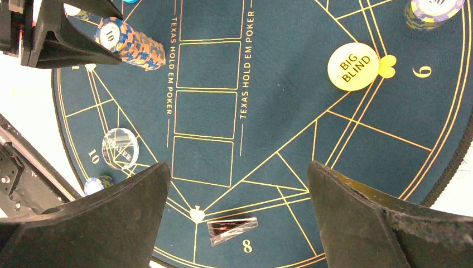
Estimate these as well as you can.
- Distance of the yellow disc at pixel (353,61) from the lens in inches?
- about 10.1 in
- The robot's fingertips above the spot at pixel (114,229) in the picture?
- yes
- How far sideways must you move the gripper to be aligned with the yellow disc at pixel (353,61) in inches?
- right: 4.9 in
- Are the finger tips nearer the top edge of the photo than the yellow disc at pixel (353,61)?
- no
